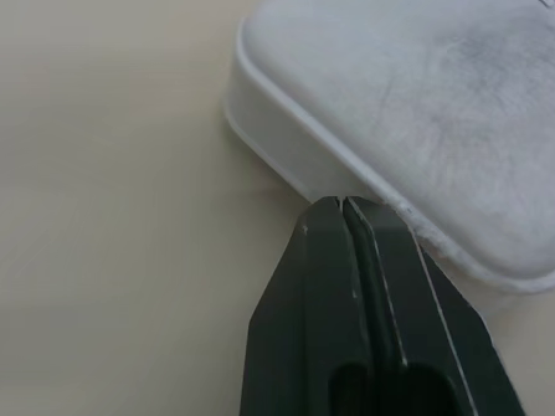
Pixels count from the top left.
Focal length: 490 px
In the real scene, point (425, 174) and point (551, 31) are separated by 5.9 cm, point to point.
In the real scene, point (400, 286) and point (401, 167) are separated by 3.5 cm, point to point.
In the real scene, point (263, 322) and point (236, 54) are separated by 6.3 cm, point to point.
